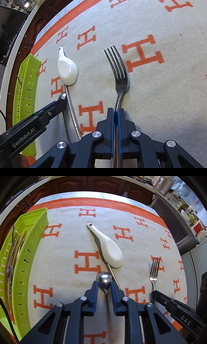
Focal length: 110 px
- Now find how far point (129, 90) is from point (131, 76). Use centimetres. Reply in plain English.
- Roughly 1.7 cm in a straight line.
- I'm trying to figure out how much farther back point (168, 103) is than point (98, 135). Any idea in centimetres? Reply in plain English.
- 2.3 cm behind.
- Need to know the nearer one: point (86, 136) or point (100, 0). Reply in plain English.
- Point (86, 136), by the look of it.
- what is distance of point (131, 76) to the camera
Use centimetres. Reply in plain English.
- I'd estimate 13.2 cm.
